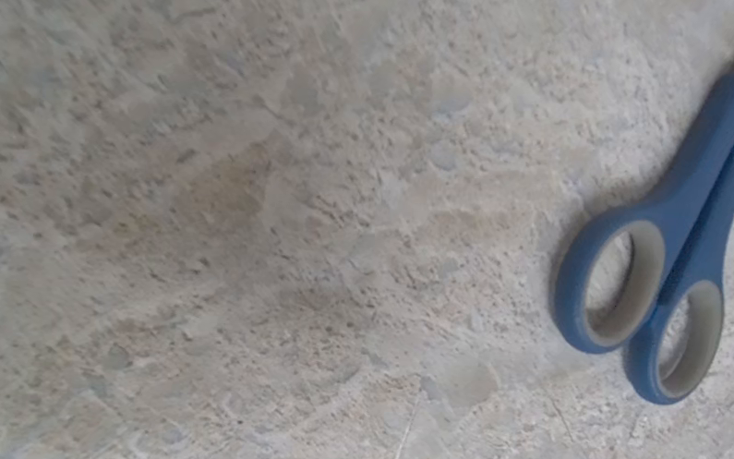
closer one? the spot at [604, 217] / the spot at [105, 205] The spot at [105, 205]
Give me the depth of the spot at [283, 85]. 121 millimetres
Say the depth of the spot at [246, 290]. 120 millimetres
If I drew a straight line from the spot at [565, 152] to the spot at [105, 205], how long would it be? 106 millimetres
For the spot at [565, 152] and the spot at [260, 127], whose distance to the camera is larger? The spot at [565, 152]
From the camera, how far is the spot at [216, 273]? 117 millimetres
